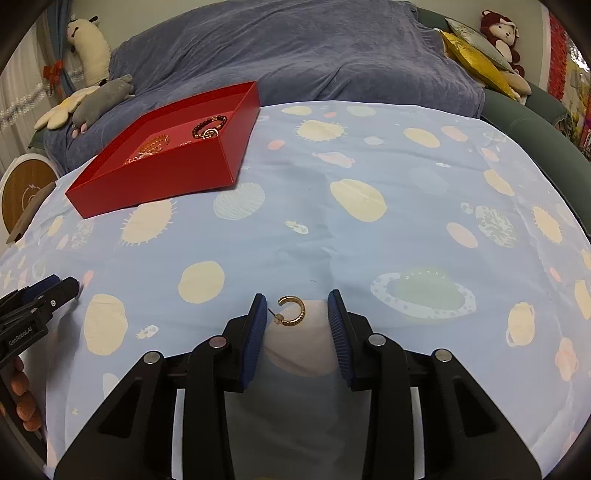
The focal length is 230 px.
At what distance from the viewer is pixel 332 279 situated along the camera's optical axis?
0.440 feet

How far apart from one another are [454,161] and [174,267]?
31.2cm

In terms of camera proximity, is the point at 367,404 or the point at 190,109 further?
the point at 190,109

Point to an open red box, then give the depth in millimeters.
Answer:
(166,178), 182 millimeters

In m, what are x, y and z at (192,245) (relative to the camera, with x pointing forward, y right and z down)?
(0.163, -0.079, 0.005)

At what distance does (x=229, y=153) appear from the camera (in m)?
0.184

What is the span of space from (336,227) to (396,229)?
0.150 ft

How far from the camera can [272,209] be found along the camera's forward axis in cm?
17.9

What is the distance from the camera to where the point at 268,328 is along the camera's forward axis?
0.119 m

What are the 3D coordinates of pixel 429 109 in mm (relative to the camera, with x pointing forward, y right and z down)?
(323, 252, -245)

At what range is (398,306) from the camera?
0.390 feet

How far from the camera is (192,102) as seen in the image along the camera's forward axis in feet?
1.064

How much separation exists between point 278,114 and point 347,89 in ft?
1.696

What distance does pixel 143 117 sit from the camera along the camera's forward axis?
32.5 centimetres

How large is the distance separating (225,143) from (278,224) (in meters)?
0.083

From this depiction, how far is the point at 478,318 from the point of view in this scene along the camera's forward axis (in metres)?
0.104

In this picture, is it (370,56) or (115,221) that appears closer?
(115,221)

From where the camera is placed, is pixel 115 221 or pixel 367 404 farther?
pixel 115 221

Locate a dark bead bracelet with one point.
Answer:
(206, 125)
